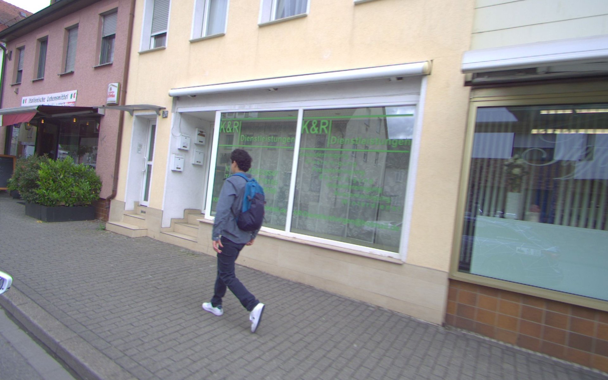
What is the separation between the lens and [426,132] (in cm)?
385

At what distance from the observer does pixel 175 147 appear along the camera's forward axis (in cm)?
647

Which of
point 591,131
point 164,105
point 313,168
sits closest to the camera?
point 591,131

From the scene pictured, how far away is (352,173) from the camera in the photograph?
176 inches

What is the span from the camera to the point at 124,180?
719 centimetres

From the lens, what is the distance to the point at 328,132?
200 inches

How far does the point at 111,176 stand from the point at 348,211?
5988 mm

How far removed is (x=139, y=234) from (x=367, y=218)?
467cm

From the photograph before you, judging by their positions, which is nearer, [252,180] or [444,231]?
[252,180]

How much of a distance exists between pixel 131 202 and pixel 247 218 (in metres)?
5.42

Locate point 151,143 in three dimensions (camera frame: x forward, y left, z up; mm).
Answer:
(7329, 3620, 1231)

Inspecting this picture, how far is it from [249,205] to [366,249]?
1.94 metres

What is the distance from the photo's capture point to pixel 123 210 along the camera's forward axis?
7121mm

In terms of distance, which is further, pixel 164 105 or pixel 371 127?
pixel 164 105

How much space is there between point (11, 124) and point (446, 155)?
9.54 metres

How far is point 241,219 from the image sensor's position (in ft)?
10.2

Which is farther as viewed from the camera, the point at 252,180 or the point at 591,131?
the point at 591,131

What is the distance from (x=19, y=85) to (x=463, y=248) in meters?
14.7

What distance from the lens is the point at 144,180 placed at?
7.39 meters

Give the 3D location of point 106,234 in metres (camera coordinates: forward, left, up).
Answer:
(6.54, 4.16, -0.72)

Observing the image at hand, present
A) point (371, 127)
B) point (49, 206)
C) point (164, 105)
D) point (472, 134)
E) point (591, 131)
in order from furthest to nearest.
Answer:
point (49, 206)
point (164, 105)
point (371, 127)
point (591, 131)
point (472, 134)

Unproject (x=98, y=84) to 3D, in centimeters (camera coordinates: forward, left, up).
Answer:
(819, 542, 288)

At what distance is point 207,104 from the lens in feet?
19.8
